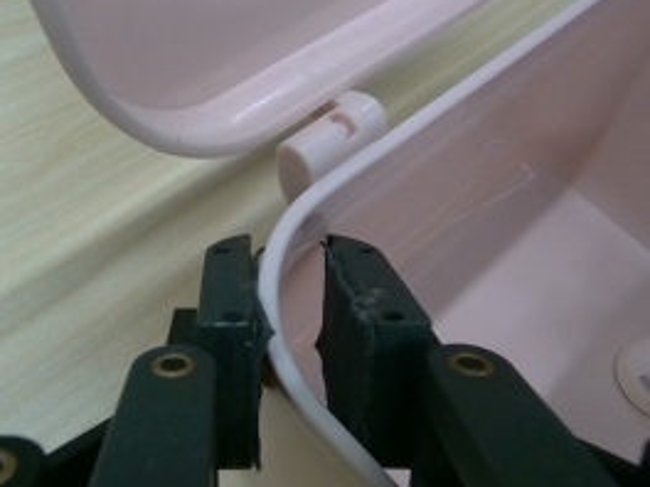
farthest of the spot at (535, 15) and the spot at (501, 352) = the spot at (535, 15)
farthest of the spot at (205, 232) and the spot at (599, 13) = the spot at (205, 232)
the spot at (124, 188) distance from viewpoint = 22 centimeters
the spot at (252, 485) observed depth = 18 centimeters
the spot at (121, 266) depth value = 21 centimeters
